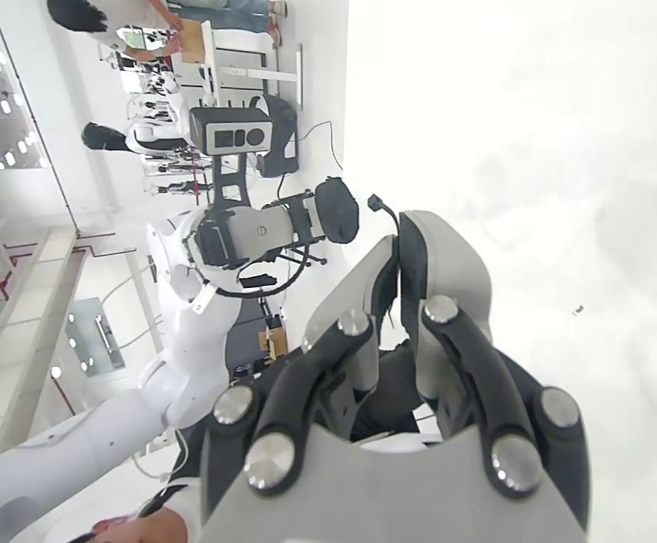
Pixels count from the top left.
- The surface at 576,342 is how far from the camera (mm)? Leave out the unit.
= 244
- Find out if the surface at 382,82 is farther than 1000 mm from the camera
Answer yes or no.
= no
- What's the camera depth reading for the surface at 567,264 (mm)? Leave out the unit.
= 234
- How far would I have to move to get from the surface at 620,308 to the surface at 630,519 in a straight line (mm)? Leave out the unit.
= 172
